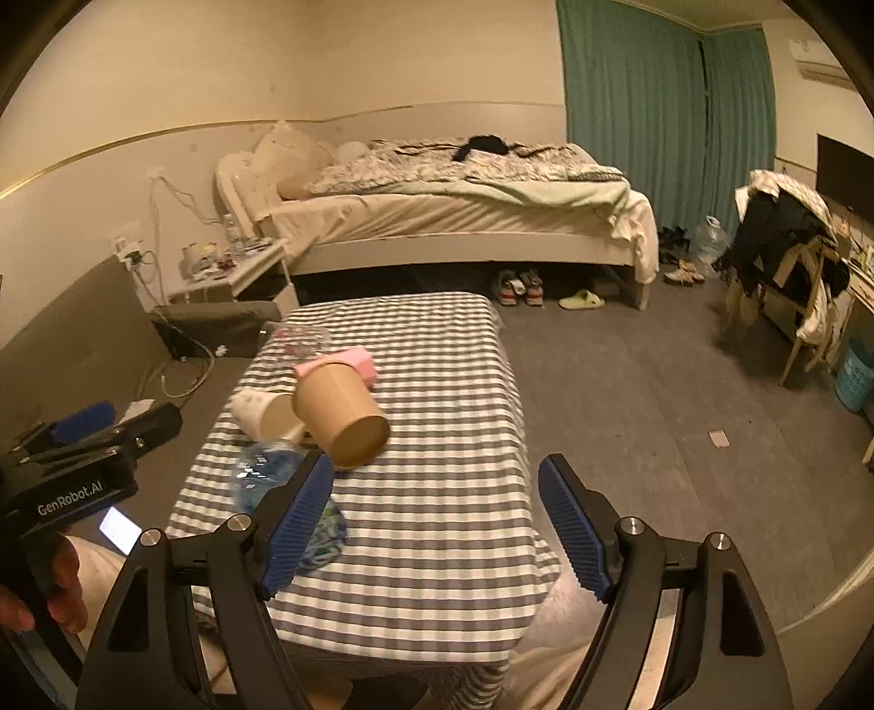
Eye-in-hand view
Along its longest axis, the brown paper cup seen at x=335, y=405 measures 11.5 cm.
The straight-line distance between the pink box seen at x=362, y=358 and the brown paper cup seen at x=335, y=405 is 11.0 cm.
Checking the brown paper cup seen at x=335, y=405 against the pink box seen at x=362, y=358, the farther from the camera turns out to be the pink box.
